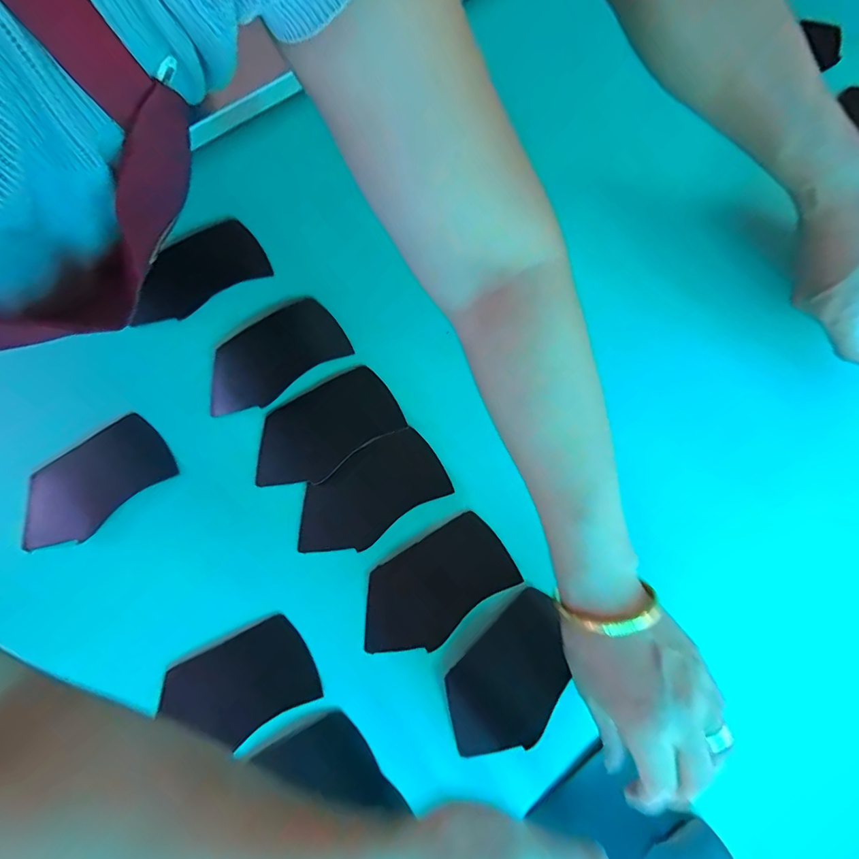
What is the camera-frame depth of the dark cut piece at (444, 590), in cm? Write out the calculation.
Opposite edges: (364, 647), (509, 555)
Physical size across the line of sight ~ 13.8 cm
Size in the image = sqrt((509 - 364)**2 + (647 - 555)**2) = 172 px
Focal length ~ 460 px
Distance from the camera = focal length * physical size / size in the image = 460 * 13.8 / 172 = 36.9 cm
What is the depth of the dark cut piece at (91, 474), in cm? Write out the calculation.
Opposite edges: (22, 546), (171, 451)
Physical size across the line of sight ~ 14.8 cm
Size in the image = sqrt((171 - 22)**2 + (546 - 451)**2) = 177 px
Distance from the camera = focal length * physical size / size in the image = 460 * 14.8 / 177 = 38.5 cm
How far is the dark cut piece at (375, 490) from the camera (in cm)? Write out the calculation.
Opposite edges: (297, 548), (437, 457)
Physical size across the line of sight ~ 14.0 cm
Size in the image = sqrt((437 - 297)**2 + (548 - 457)**2) = 167 px
Distance from the camera = focal length * physical size / size in the image = 460 * 14.0 / 167 = 38.6 cm
